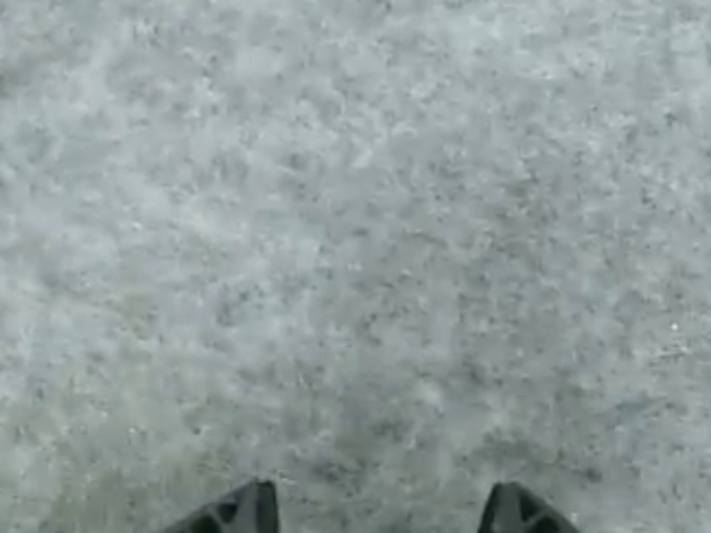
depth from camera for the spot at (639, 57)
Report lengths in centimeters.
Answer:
I'd say 22 cm.
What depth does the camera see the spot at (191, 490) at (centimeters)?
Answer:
The depth is 17 cm.
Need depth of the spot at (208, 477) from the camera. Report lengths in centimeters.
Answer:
About 17 cm.
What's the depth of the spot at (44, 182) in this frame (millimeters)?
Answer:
It's 192 mm away.
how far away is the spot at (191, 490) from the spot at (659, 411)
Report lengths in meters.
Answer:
About 0.09 m, straight-line.
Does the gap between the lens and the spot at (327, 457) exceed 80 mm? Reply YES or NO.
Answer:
YES.
